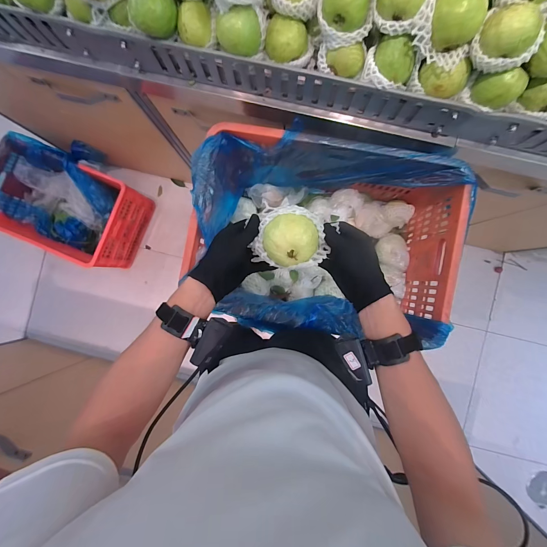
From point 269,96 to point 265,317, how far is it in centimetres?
50.1

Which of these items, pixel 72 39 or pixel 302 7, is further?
pixel 72 39

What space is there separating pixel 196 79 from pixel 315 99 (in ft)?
0.90

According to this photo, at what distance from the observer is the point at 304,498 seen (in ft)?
0.74

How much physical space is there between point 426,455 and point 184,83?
837 mm

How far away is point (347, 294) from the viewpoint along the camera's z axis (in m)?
0.41

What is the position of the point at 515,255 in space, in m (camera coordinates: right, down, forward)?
(1.145, -0.086, 1.301)

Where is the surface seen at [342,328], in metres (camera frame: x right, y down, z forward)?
(0.149, 0.119, 0.591)

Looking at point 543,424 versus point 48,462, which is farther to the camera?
point 543,424

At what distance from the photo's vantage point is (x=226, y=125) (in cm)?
61.6

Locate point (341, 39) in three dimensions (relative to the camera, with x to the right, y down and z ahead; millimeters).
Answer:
(120, -414, 486)

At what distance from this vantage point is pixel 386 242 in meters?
0.81

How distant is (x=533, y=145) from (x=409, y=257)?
0.35 metres

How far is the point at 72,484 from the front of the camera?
0.25 metres

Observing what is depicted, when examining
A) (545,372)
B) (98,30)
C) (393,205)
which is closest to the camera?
(98,30)

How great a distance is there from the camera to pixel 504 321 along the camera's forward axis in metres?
1.38

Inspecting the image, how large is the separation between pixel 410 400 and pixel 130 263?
146.1cm

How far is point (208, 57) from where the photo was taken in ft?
1.83

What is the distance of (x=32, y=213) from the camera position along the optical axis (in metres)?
1.38

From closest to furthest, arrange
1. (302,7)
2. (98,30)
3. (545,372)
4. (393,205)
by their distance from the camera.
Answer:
(302,7)
(98,30)
(393,205)
(545,372)

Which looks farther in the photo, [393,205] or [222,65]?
[393,205]

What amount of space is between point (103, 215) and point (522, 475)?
229.2cm

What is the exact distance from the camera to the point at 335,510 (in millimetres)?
223
